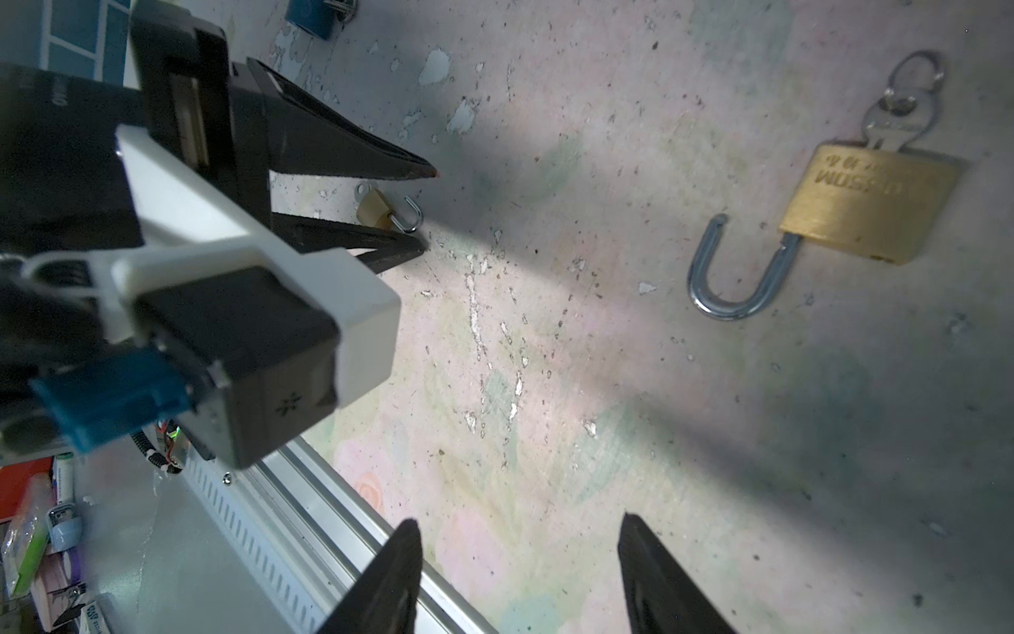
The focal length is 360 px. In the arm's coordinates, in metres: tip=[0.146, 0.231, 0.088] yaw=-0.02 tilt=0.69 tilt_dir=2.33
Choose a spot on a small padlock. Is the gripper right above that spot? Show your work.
Small padlock: at (376, 211)
Going straight down, the gripper lands at: (597, 451)
Gap right in the picture ~ -0.126 m
Gap up in the picture ~ 0.117 m
Picture right, in the arm's axes = (cos(yaw), sin(yaw)) = (cos(-0.02), sin(-0.02)) = (1.000, -0.020)
Picture up, in the arm's axes = (-sin(yaw), cos(yaw)) = (0.020, 1.000)
Move = gap right * picture right + gap up * picture up = -0.126 * (1.000, -0.020) + 0.117 * (0.020, 1.000) = (-0.124, 0.120) m
Target = tip + move = (0.146, 0.231) + (-0.124, 0.120) = (0.022, 0.351) m
Length of the move = sqrt((-0.124)**2 + 0.120**2) = 0.173 m
Lined up (within 0.02 m)? 0.173 >= 0.02, so no
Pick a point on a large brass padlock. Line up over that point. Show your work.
Large brass padlock: at (866, 203)
Going straight down, the gripper lands at: (597, 451)
Gap right in the picture ~ 0.087 m
Gap up in the picture ~ 0.087 m
Picture right, in the arm's axes = (cos(yaw), sin(yaw)) = (cos(-0.02), sin(-0.02)) = (1.000, -0.020)
Picture up, in the arm's axes = (-sin(yaw), cos(yaw)) = (0.020, 1.000)
Move = gap right * picture right + gap up * picture up = 0.087 * (1.000, -0.020) + 0.087 * (0.020, 1.000) = (0.089, 0.085) m
Target = tip + move = (0.146, 0.231) + (0.089, 0.085) = (0.235, 0.316) m
Length of the move = sqrt(0.089**2 + 0.085**2) = 0.123 m
Lined up already (within 0.02 m)? 0.123 >= 0.02, so no
